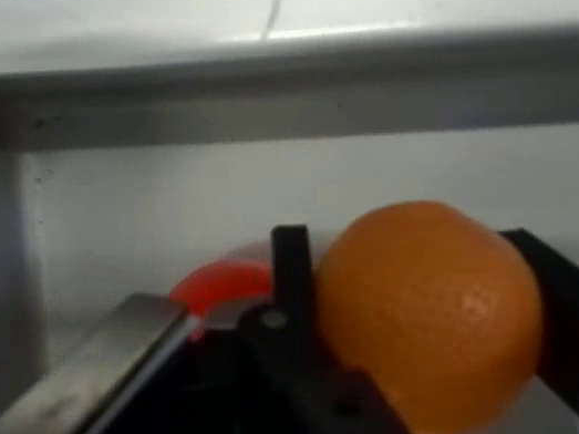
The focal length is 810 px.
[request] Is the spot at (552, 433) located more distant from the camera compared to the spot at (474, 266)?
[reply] Yes.
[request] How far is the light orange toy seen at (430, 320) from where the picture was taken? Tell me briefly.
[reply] Looking through the camera, the light orange toy seen at (430, 320) is about 0.134 meters away.
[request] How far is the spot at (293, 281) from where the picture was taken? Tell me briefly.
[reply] The spot at (293, 281) has a depth from the camera of 0.139 meters.
